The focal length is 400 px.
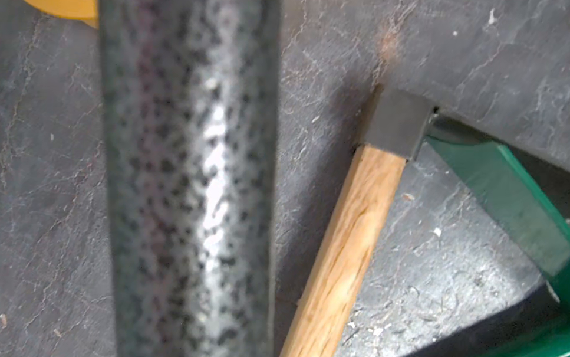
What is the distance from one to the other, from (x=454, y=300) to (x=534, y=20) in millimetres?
151

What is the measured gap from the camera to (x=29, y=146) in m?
0.229

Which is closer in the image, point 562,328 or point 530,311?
point 562,328

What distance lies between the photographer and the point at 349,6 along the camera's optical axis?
250 millimetres

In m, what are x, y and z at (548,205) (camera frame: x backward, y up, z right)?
(-0.193, -0.012, 0.105)

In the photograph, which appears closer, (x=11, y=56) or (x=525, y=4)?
(x=11, y=56)

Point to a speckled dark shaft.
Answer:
[190, 176]

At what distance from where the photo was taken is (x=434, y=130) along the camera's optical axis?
9.06 inches

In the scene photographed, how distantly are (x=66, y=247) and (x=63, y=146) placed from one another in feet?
0.201

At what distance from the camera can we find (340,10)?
9.84 inches

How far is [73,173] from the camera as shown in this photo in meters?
0.232

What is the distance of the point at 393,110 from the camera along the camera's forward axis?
8.64 inches

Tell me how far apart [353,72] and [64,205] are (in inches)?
7.60

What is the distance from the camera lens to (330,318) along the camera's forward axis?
8.36 inches

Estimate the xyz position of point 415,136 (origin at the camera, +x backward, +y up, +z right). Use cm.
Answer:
(-21.9, 1.9, 6.1)

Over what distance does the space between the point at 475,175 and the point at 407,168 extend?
0.121ft

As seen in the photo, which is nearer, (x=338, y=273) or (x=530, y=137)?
(x=338, y=273)

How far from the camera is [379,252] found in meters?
0.251
